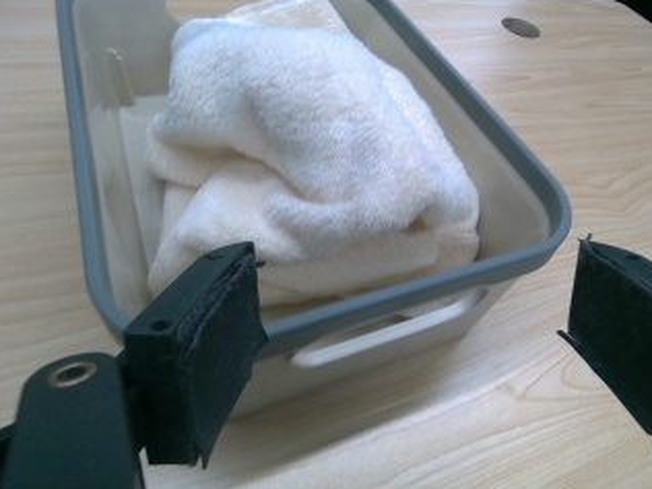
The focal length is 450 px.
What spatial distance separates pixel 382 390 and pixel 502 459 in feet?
0.213

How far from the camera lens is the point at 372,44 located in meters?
0.319

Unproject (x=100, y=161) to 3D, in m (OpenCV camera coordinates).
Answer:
(-0.094, -0.035, 0.197)

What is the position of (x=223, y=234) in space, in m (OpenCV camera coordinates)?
(-0.040, -0.004, 0.185)

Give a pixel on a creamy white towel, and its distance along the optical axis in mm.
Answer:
(308, 151), 179 mm

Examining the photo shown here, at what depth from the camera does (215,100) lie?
0.626 ft

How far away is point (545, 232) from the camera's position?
0.641 feet

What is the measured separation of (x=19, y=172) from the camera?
28.3 centimetres

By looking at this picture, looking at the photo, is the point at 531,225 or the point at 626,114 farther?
the point at 626,114

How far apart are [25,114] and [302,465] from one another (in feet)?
0.941

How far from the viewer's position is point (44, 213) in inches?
10.49

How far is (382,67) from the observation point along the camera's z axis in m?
0.208

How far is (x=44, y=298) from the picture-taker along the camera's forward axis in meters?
0.235

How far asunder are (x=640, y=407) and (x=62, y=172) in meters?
0.312

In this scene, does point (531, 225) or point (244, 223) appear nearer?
point (244, 223)

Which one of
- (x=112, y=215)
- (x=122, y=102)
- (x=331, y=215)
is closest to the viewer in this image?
(x=331, y=215)

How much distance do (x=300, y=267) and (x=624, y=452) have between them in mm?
189

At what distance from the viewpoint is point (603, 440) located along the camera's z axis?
21.5cm
